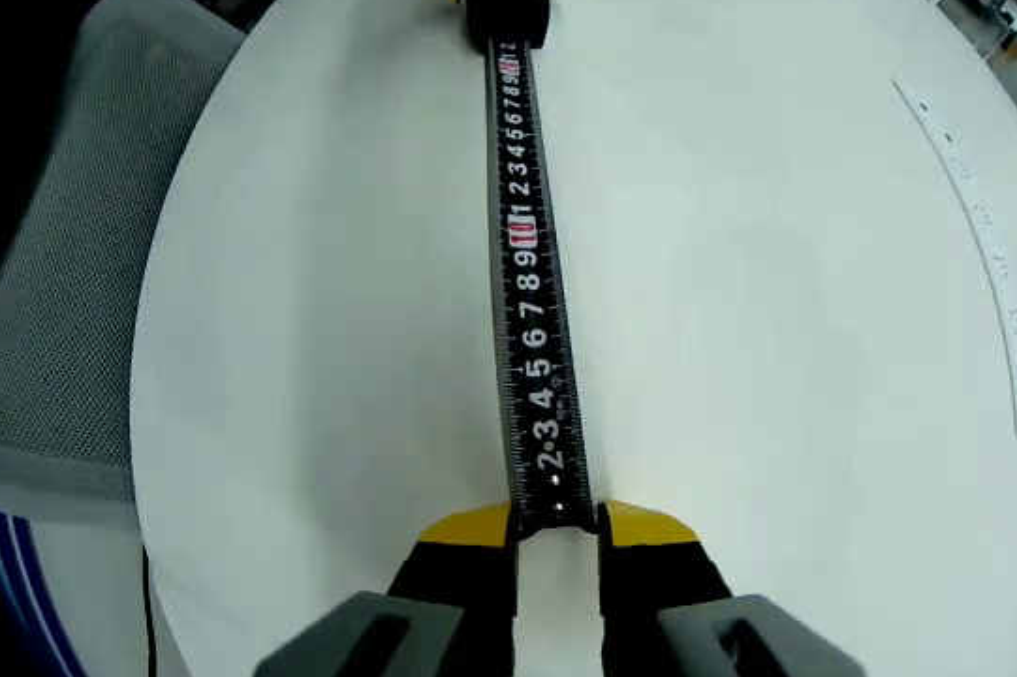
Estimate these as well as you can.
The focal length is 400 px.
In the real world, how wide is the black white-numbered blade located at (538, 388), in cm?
About 2 centimeters, judging by the image.
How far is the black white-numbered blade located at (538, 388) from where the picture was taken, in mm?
That's 121 millimeters.
